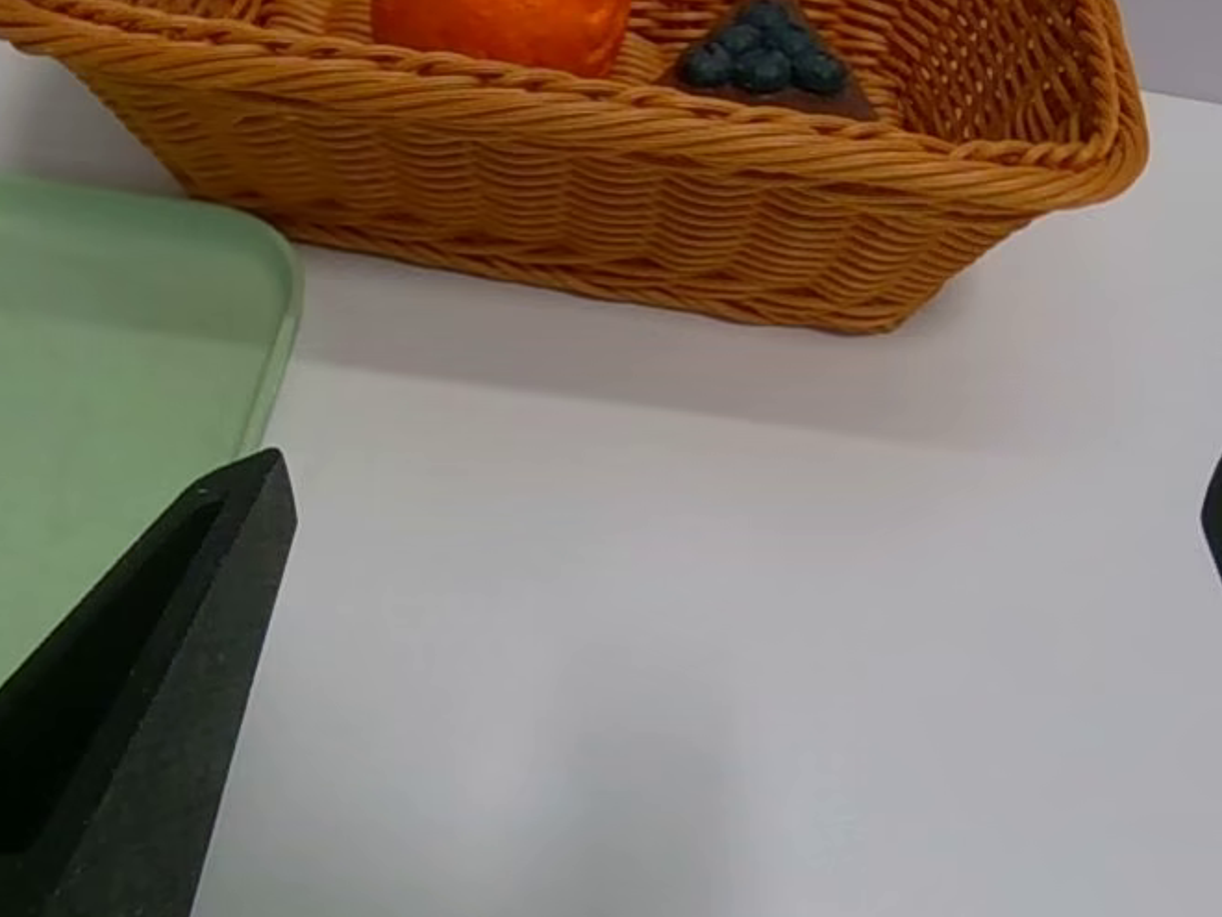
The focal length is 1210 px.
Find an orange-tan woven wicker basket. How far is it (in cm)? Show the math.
Position in the image: (595, 180)
Endpoints: (99, 100), (1141, 100)
Size in pixels = 1141 - 99 = 1042 px
Physical size: about 26.8 cm
Distance = focal length * physical size / size in pixels = 1210 * 26.8 / 1042 = 31.1 cm
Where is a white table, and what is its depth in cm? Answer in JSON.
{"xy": [856, 754], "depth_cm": 28.8}
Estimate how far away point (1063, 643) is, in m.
0.32
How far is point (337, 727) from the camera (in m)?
0.27
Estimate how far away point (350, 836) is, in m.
0.26
